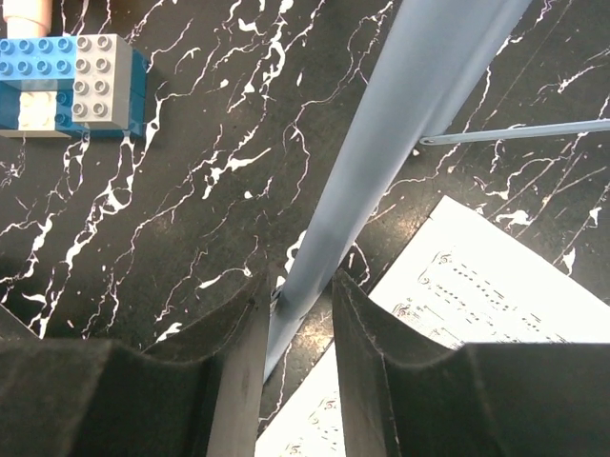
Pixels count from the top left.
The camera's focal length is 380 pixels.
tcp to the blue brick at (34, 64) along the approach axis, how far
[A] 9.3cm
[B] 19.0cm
B
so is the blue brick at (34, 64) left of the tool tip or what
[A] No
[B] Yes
B
